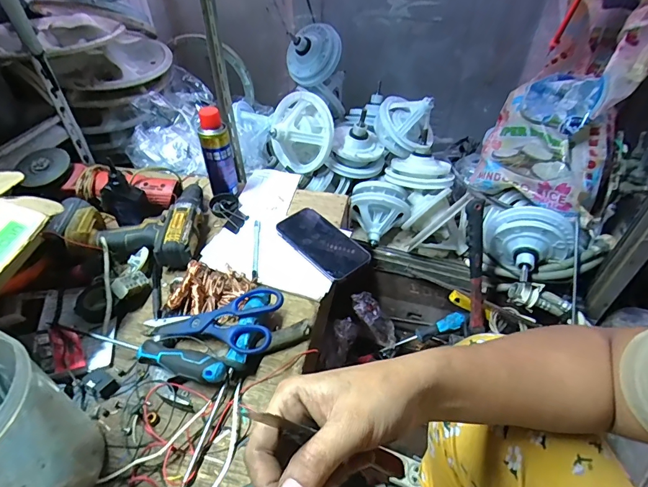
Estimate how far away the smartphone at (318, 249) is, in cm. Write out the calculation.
Opposite edges: (286, 217), (357, 270)
Actual size across the view: about 14.5 cm
Size in the image = sqrt((357 - 286)^2 + (270 - 217)^2) = 89 px
Focal length: about 400 px
Distance = focal length * actual size / size in the image = 400 * 14.5 / 89 = 65.2 cm
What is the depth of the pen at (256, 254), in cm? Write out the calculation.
Opposite edges: (257, 220), (254, 281)
Actual size across the view: about 10.1 cm
Size in the image = sqrt((257 - 254)^2 + (281 - 220)^2) = 61 px
Distance = focal length * actual size / size in the image = 400 * 10.1 / 61 = 66.2 cm
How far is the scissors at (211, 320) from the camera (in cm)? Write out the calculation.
Opposite edges: (159, 340), (280, 292)
Actual size across the view: about 17.5 cm
Size in the image = sqrt((280 - 159)^2 + (340 - 292)^2) = 130 px
Distance = focal length * actual size / size in the image = 400 * 17.5 / 130 = 53.8 cm
